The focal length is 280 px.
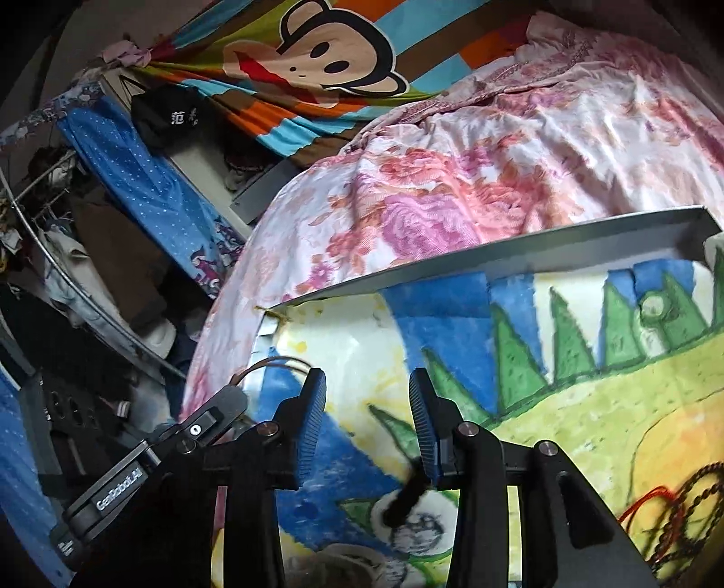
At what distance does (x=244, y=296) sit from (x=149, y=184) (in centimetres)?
79.1

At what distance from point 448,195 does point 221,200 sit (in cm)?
113.8

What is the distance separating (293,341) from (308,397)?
0.397ft

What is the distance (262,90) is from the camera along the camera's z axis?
83.6cm

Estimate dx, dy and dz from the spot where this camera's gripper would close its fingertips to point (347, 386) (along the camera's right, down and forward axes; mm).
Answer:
(-12, 18, 51)

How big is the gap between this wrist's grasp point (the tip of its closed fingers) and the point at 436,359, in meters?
0.050

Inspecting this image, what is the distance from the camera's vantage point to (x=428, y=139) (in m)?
0.541

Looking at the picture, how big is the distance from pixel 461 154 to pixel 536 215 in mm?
294

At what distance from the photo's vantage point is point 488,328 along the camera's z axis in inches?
5.73

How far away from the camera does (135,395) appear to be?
2.686 feet

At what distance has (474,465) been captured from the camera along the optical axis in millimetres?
61

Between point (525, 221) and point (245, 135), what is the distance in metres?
1.153

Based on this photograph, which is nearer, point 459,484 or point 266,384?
point 459,484

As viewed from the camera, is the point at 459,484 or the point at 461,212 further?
the point at 461,212

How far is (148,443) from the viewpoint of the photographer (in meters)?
0.082

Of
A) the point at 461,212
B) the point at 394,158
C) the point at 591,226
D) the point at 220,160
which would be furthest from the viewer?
the point at 220,160

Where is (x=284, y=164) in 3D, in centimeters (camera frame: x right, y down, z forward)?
(-29.3, -51.8, 90.5)

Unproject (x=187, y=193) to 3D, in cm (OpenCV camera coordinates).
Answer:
(-64.4, -40.8, 80.7)

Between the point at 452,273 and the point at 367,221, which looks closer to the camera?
the point at 452,273

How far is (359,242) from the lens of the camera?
0.804 feet

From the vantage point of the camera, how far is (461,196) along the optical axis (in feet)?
0.942

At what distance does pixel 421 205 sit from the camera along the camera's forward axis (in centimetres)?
26.1

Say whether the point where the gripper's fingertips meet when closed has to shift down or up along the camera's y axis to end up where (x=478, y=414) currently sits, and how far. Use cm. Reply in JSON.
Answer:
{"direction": "down", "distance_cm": 2.2}

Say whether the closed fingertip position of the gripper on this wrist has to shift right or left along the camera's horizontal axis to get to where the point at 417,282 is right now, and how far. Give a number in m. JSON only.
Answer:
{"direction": "right", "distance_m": 0.032}

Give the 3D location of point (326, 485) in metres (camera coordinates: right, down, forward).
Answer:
(-0.023, 0.115, 0.149)

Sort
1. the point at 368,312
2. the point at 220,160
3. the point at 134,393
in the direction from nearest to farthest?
the point at 368,312, the point at 134,393, the point at 220,160

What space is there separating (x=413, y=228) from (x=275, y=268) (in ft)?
0.553
